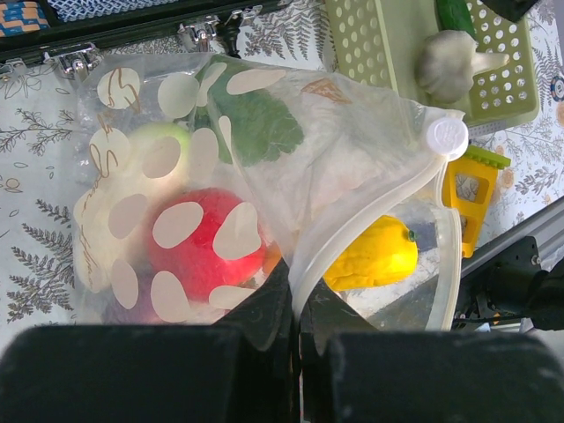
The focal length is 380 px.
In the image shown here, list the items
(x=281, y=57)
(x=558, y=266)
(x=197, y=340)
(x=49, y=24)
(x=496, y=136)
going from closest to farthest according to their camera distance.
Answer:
(x=197, y=340)
(x=49, y=24)
(x=281, y=57)
(x=558, y=266)
(x=496, y=136)

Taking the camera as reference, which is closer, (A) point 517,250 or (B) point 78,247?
(B) point 78,247

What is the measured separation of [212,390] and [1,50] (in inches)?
11.61

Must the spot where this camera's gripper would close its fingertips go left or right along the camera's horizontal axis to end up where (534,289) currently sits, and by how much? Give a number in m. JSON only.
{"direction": "right", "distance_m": 0.294}

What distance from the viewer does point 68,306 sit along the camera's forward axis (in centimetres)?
29.7

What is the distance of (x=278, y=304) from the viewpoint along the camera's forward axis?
0.311ft

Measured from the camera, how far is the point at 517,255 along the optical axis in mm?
515

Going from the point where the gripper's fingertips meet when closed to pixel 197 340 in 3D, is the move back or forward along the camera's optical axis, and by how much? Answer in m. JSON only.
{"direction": "back", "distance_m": 0.115}

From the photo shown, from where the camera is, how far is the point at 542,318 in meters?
0.41

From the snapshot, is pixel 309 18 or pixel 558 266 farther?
pixel 558 266

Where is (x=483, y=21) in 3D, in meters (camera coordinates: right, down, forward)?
(0.237, -0.224, 0.432)

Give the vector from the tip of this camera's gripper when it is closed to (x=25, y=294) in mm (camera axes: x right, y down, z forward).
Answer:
(-194, 41, 136)

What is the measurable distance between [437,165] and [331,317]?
2.74 inches

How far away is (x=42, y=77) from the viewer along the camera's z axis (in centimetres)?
28.7

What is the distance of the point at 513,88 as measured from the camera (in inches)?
16.61

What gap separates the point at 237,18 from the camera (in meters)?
0.32

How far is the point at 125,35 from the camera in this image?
0.921 feet

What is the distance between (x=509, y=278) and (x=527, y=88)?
229 mm

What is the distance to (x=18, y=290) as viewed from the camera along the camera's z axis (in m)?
0.28

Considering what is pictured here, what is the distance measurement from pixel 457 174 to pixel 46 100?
1.452 feet

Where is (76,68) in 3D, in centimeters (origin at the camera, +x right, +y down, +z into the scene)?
(-14.4, -10.0, 27.2)

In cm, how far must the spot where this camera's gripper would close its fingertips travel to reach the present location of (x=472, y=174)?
41.4

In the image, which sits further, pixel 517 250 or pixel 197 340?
pixel 517 250

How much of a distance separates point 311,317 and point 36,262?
0.905 feet

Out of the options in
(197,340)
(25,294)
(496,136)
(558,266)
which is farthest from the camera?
(496,136)

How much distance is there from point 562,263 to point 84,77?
0.51 meters

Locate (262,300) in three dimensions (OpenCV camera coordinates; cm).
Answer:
(-0.5, 2.3, 9.7)
